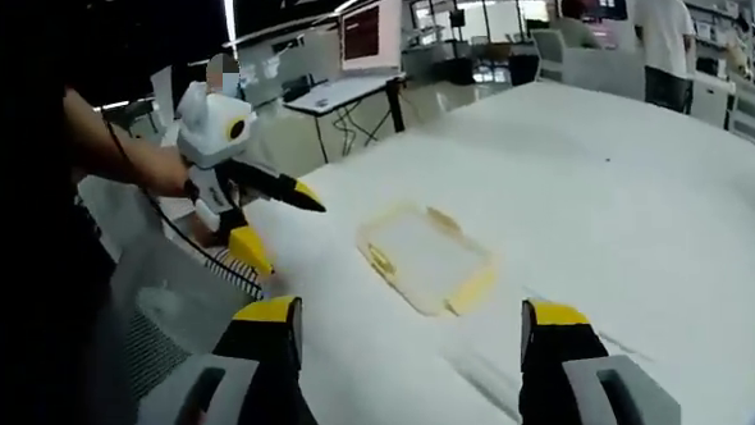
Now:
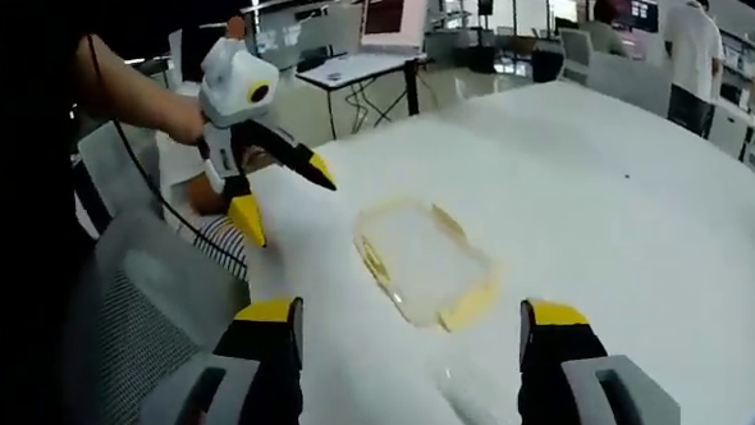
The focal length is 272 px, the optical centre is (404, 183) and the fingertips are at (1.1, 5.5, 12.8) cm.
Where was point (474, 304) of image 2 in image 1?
[476, 289]
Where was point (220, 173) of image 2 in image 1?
[214, 209]
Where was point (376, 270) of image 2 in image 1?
[384, 270]
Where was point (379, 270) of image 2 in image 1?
[386, 269]
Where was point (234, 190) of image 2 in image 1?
[231, 223]
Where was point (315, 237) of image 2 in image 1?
[320, 252]
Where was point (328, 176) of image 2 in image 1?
[316, 199]
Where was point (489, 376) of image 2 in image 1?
[498, 350]
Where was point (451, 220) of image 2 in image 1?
[446, 218]
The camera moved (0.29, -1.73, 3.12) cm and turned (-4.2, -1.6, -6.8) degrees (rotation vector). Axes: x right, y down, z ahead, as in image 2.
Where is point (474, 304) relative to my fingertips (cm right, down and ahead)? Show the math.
In image 1: (476, 289)
Lens distortion: too large to triangulate
Estimated depth ≈ 24.1 cm
Right of the camera ≈ 6.9 cm
Down from the camera ≈ 11.9 cm
From the fingertips = (right, down, depth) − fingertips = (6.9, 11.9, 24.1) − (1.1, 5.5, 12.8) = (5.8, 6.4, 11.3) cm
Between the fingers? no
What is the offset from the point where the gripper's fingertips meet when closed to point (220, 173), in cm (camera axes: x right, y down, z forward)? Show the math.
In image 1: (214, 209)
Lens distortion: too large to triangulate
Estimated depth ≈ 20.9 cm
Right of the camera ≈ -16.9 cm
Down from the camera ≈ -1.0 cm
From the fingertips = (right, down, depth) − fingertips = (-16.9, -1.0, 20.9) − (1.1, 5.5, 12.8) = (-18.0, -6.5, 8.1) cm
Between the fingers? no
